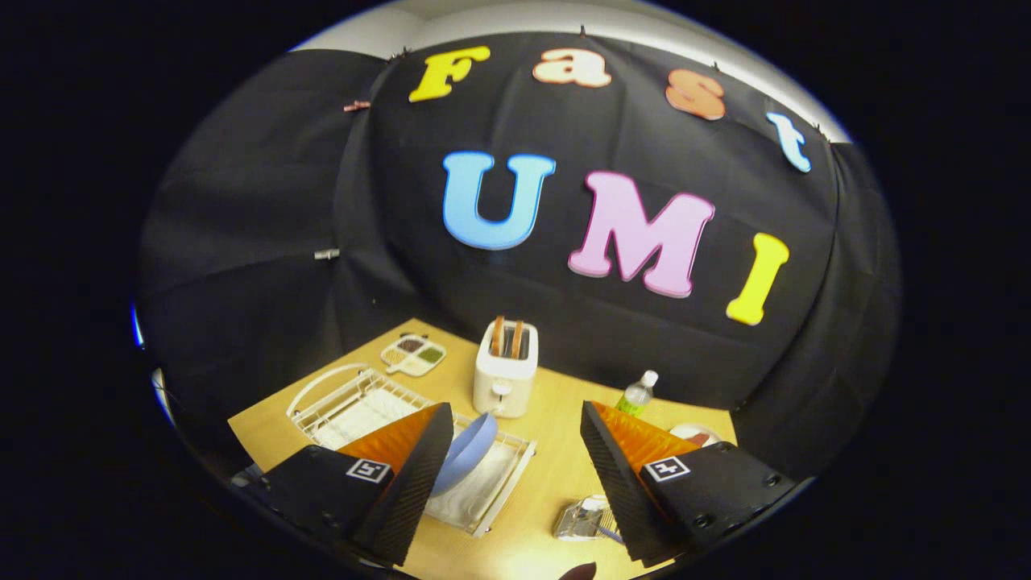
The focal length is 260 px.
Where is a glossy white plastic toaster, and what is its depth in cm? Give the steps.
Pixel: (503, 379)
Edges: (475, 361), (535, 374)
Apparent size = sqrt((535 - 475)**2 + (374 - 361)**2) = 61 px
Physical size ~ 11.8 cm
Depth = focal length * physical size / apparent size = 260 * 11.8 / 61 = 50.3 cm
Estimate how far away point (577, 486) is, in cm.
36.8
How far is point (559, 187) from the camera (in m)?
0.64
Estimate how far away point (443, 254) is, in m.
0.79
